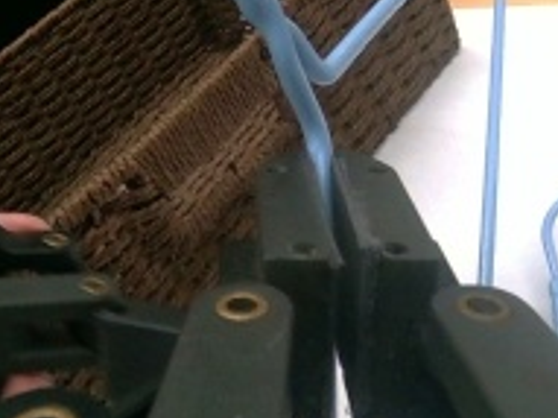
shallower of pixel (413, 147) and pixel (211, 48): pixel (413, 147)
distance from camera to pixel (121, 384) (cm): 13.9
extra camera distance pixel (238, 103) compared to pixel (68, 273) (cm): 13.9
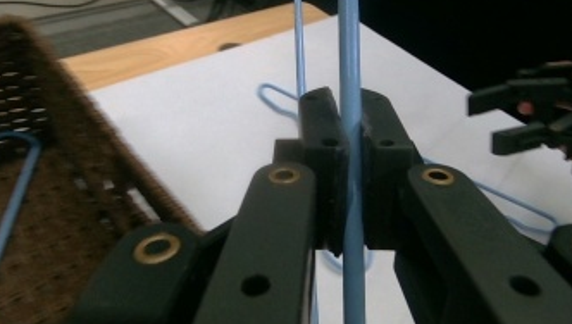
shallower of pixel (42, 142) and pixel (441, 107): pixel (42, 142)
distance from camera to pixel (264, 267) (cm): 5.7
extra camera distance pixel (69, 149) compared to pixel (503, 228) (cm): 26.2
